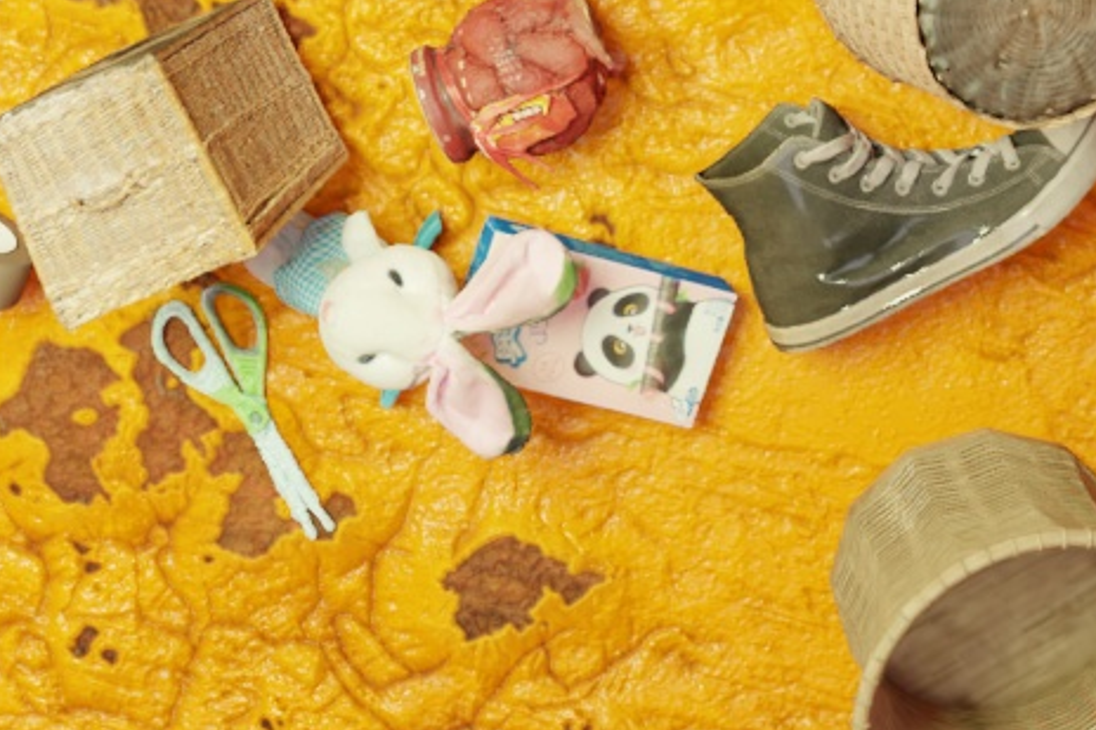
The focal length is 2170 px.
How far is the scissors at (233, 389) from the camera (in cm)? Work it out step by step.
Edge pixels: (154, 314), (335, 530)
Physical span across the view: about 16.7 cm
Span in the image = sqrt((335 - 154)^2 + (530 - 314)^2) = 282 px
Distance = focal length * physical span / span in the image = 2170 * 16.7 / 282 = 128.5 cm
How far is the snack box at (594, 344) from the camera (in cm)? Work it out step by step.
Edge pixels: (487, 337), (705, 396)
Physical span across the view: about 13.0 cm
Span in the image = sqrt((705 - 487)^2 + (396 - 337)^2) = 226 px
Distance = focal length * physical span / span in the image = 2170 * 13.0 / 226 = 124.8 cm
